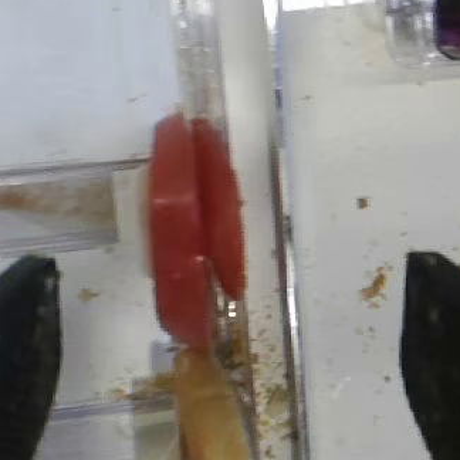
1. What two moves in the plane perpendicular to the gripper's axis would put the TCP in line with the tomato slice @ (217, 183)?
Left 3mm, then down 21mm
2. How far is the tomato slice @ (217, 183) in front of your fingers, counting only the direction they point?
~94mm
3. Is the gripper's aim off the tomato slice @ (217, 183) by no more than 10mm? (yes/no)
No
